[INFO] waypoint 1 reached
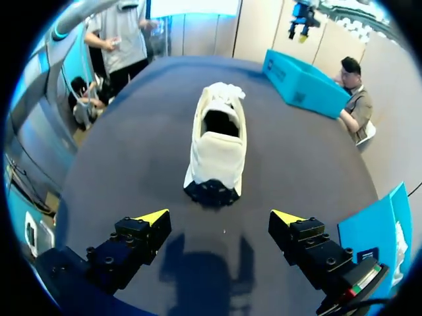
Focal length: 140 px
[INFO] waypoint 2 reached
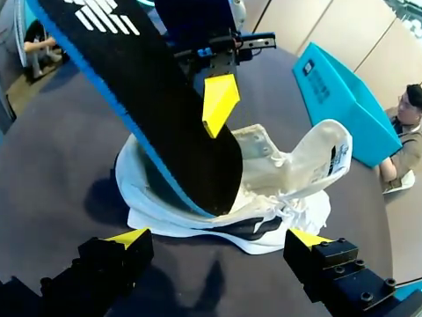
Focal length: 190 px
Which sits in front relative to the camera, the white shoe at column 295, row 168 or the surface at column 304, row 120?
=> white shoe at column 295, row 168
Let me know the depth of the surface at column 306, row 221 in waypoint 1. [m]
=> 0.073
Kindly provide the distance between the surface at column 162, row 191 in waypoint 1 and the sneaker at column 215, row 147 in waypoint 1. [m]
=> 0.140
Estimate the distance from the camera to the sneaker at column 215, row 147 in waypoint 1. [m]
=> 0.128
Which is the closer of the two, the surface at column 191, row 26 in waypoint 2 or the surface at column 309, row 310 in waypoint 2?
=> surface at column 191, row 26 in waypoint 2
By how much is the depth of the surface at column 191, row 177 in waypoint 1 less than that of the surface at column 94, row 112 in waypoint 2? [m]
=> 0.051
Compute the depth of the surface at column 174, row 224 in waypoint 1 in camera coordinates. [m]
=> 0.185
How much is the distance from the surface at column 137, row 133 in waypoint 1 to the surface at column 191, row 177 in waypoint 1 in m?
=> 0.191
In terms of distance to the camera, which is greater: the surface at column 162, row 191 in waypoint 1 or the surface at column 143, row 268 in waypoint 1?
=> surface at column 162, row 191 in waypoint 1
